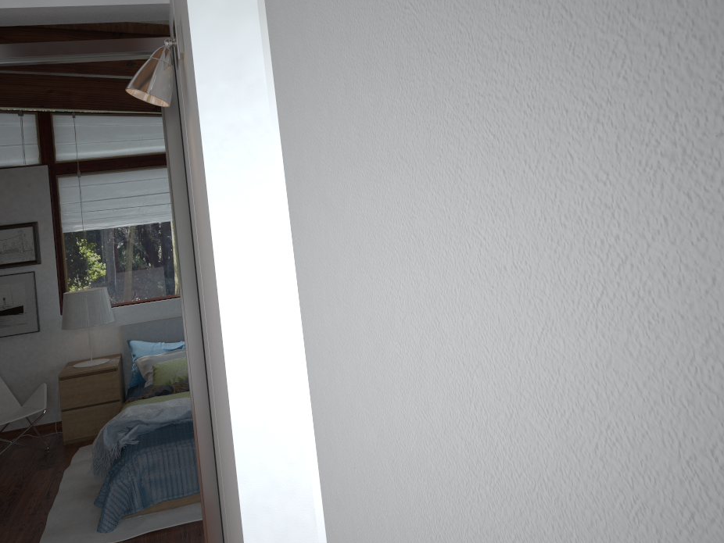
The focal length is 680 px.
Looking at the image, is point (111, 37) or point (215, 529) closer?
point (215, 529)

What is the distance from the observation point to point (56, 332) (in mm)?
5845

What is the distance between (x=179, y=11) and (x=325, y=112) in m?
1.48

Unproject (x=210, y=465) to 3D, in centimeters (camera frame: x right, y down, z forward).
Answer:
(-48, 60, 227)

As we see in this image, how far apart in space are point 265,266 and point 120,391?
433 cm

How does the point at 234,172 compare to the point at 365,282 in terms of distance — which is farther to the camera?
the point at 234,172

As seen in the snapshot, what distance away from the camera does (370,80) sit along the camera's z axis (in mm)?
344

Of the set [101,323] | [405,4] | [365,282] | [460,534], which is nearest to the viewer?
[405,4]

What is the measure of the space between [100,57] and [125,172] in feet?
13.5

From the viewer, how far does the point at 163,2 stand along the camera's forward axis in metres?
2.10

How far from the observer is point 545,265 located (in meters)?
0.21

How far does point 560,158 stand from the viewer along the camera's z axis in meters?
0.20

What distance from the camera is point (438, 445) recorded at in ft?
1.08

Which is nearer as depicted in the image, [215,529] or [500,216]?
[500,216]

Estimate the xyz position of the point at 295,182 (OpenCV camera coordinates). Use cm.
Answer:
(-5, -7, 56)

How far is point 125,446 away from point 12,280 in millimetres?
2353

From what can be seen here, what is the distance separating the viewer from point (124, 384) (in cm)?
602

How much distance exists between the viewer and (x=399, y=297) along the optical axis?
349 millimetres

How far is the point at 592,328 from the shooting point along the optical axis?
197mm

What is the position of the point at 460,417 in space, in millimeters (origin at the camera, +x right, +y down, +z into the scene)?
(41, 60, 299)

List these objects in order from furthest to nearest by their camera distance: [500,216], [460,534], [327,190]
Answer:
[327,190]
[460,534]
[500,216]

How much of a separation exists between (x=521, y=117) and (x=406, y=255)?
13 centimetres

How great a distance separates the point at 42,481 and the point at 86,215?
229 centimetres
